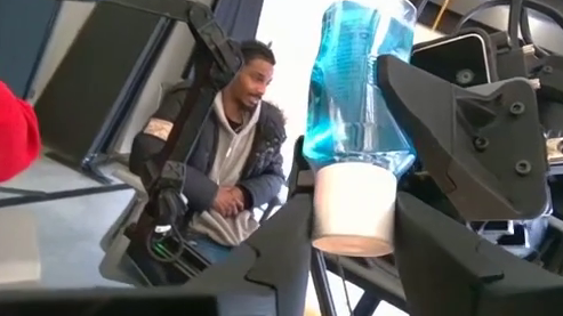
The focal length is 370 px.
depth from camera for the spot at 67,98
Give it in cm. 263.1 cm
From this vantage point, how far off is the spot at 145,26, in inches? 99.2 in
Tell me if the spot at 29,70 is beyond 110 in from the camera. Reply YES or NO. NO
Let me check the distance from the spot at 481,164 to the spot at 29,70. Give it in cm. 217.6 cm
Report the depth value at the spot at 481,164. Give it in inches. 4.7 in
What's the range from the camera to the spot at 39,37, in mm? 1803 mm
